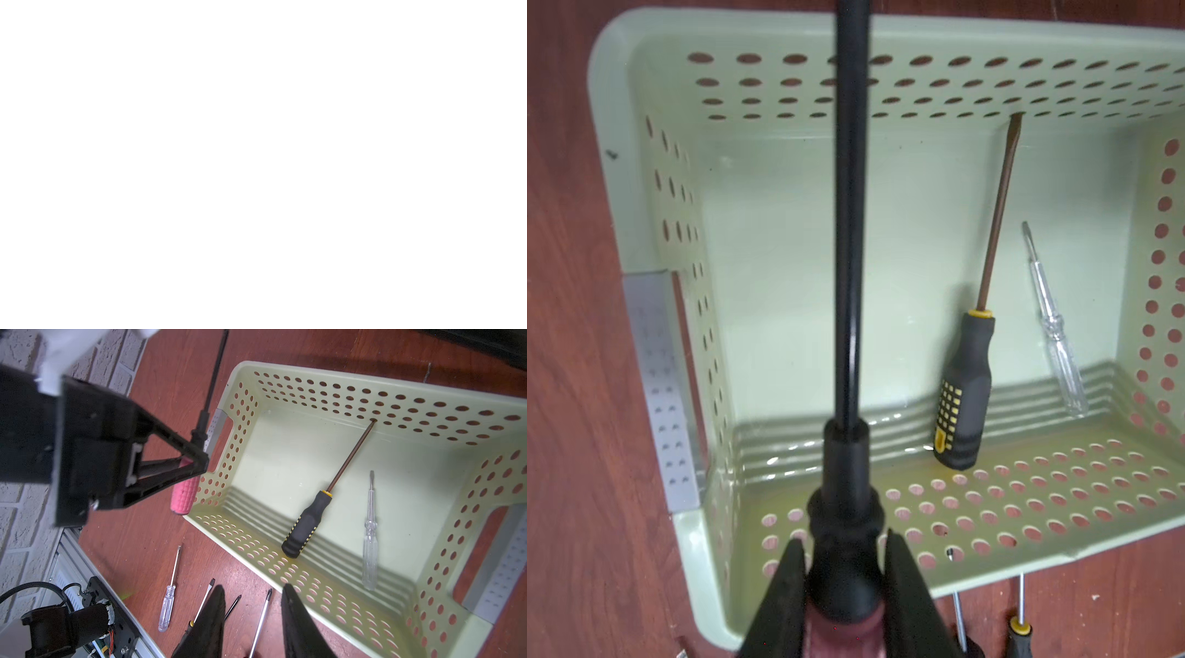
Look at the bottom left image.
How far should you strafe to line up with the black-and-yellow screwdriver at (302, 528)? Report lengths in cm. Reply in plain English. The side-to-side move that centers the gripper on the black-and-yellow screwdriver at (302, 528) is 5.7 cm right.
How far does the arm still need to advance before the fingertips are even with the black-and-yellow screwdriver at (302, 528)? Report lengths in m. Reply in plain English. The along-axis distance from the fingertips to the black-and-yellow screwdriver at (302, 528) works out to 0.129 m.
